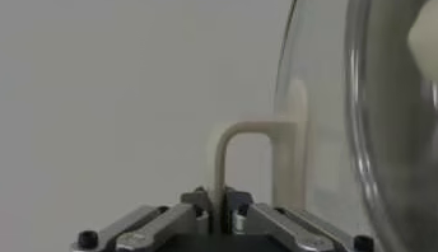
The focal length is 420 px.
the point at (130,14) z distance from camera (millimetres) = 529
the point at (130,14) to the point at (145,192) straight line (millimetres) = 238
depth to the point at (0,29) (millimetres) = 533
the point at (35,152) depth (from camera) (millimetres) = 561
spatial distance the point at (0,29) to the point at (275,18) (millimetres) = 362
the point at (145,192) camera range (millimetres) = 573
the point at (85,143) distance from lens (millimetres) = 560
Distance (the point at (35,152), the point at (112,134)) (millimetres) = 111
